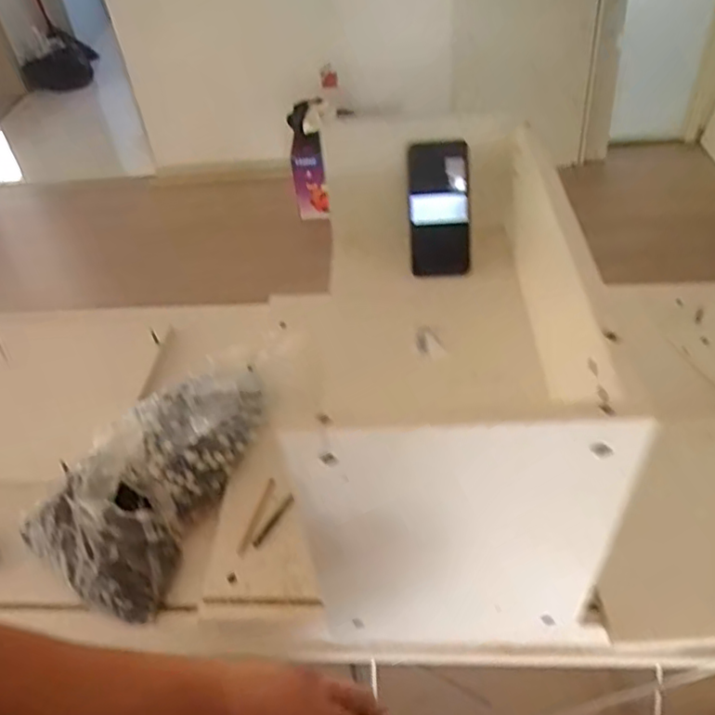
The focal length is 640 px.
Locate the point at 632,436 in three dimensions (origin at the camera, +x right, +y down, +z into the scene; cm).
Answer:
(19.1, 5.5, 44.2)

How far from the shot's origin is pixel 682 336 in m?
0.949

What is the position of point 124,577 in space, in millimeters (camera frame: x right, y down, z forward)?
(-280, 265, 768)

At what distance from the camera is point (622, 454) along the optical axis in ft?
1.491

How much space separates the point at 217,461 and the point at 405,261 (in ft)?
1.189

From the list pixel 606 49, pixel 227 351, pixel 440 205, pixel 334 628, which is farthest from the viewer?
pixel 606 49

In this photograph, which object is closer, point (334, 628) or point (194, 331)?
point (334, 628)

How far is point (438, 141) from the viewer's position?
779 mm

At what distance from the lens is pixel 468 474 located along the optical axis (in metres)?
0.475

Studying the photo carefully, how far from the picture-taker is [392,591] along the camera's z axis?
2.029ft

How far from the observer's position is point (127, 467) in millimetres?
813

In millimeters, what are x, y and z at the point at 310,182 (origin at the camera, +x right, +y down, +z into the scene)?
(-191, -712, 2593)

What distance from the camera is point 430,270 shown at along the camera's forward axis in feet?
2.730

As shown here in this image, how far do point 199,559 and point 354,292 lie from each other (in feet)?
1.293

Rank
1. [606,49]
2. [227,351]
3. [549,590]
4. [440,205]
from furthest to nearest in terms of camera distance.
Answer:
1. [606,49]
2. [227,351]
3. [440,205]
4. [549,590]

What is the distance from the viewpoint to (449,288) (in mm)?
805

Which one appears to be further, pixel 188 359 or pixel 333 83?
pixel 333 83

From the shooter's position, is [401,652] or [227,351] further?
[227,351]

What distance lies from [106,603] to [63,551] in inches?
3.76

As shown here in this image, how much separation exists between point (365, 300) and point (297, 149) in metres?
1.954

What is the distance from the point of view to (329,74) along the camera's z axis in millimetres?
2618

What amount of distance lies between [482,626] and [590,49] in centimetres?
251.4

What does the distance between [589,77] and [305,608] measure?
255.3 cm
